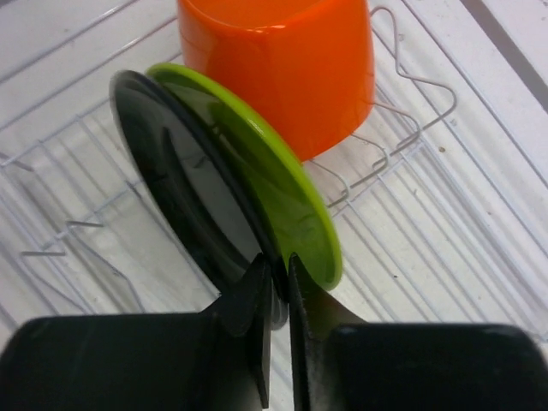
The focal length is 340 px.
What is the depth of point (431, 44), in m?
0.299
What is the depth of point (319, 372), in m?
0.043
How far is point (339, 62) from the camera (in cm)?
15.9
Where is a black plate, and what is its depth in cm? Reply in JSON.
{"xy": [216, 216], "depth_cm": 18.4}
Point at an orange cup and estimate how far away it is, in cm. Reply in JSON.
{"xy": [295, 57], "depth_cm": 14.7}
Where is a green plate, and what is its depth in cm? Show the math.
Position in the image: (253, 147)
Opposite edges: (186, 67), (340, 278)
Span in pixels = √((340 − 186)² + (278 − 67)²) = 261 px
True span ≈ 11.3 cm
Depth = focal length × true span ÷ span in pixels = 340 × 11.3 ÷ 261 = 14.7 cm
